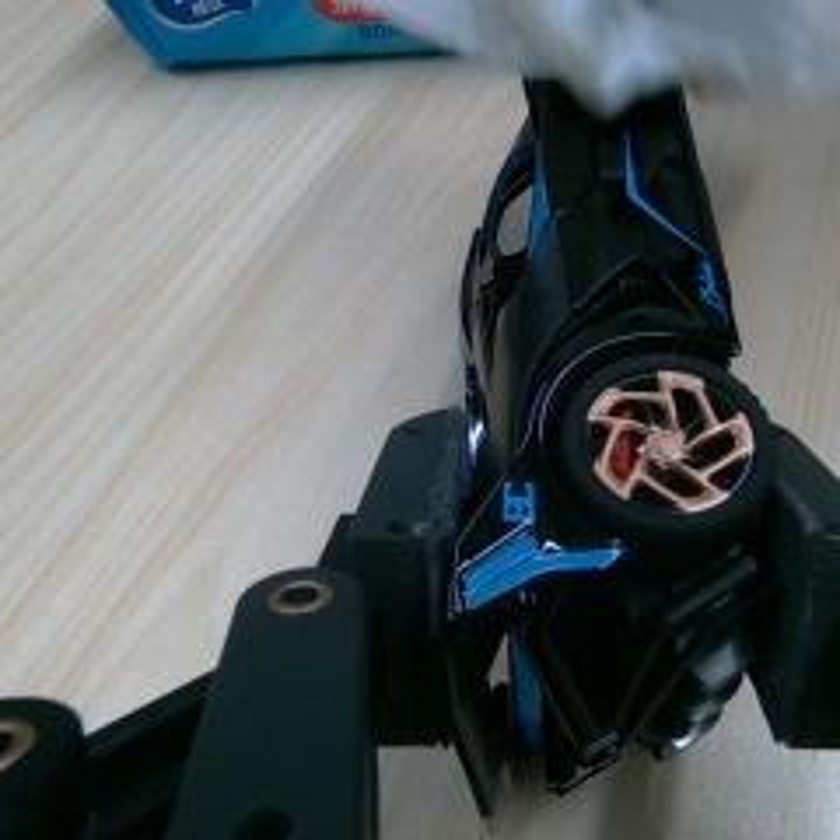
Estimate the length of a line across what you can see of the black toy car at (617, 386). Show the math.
Real span ~ 8.6 cm
Edge pixels: (601, 769), (629, 109)
Span in pixels = sqrt((629 - 601)**2 + (769 - 109)**2) = 661 px
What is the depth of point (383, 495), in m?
0.08
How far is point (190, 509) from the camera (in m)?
0.15
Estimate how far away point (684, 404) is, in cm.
8.3
